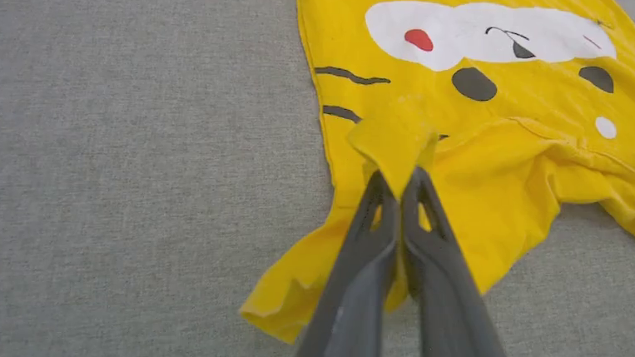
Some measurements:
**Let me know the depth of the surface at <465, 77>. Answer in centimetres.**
Maybe 26.1 cm.

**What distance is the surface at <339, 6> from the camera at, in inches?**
11.3 in or so.

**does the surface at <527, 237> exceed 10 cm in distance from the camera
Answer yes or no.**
yes

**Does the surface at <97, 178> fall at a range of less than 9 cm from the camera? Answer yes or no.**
no

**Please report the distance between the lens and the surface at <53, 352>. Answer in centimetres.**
About 17.8 cm.

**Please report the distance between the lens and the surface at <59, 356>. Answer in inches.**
Close to 7.0 in.

